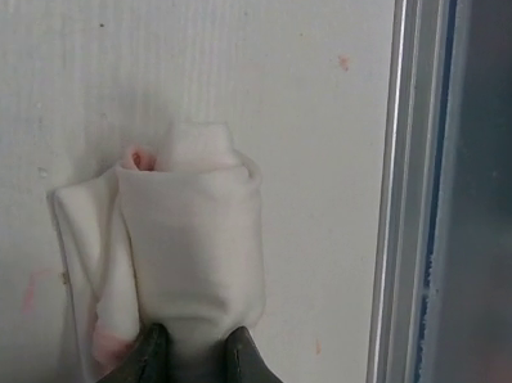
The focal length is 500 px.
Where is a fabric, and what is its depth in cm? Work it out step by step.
Position in the image: (160, 234)
Edges: (73, 303), (263, 297)
Size in pixels = sqrt((263 - 73)^2 + (303 - 297)^2) = 190 px
Physical size ≈ 5.2 cm
Depth = focal length * physical size / size in pixels = 500 * 5.2 / 190 = 13.7 cm
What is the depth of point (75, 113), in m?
0.128
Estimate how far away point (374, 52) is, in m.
0.241
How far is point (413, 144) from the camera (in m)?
0.280
